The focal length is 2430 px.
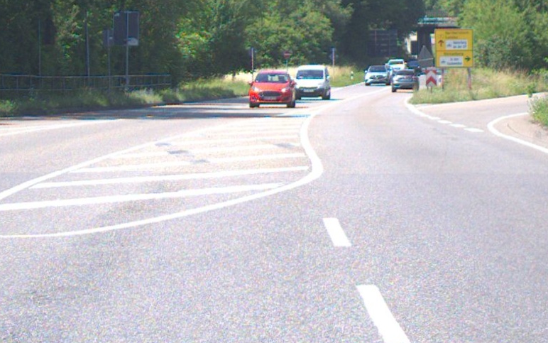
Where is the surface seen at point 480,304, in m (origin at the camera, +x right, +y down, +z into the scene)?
(1.19, 0.77, 14.21)

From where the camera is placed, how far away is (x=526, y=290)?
1504 cm

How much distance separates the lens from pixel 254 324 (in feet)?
42.9

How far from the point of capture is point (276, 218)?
2124cm

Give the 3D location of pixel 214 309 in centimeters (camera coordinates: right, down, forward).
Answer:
(-34, 78, 1391)

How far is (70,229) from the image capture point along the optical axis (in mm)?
19857

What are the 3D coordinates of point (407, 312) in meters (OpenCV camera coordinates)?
(0.75, 0.78, 13.75)

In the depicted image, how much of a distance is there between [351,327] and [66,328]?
1.53m

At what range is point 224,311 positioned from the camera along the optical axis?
13.7m

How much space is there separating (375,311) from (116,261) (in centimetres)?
354

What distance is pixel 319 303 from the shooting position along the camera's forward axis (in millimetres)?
14146

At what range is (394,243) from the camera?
18659 millimetres

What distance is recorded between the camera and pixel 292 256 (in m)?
17.5

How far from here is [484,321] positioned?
13.4 meters
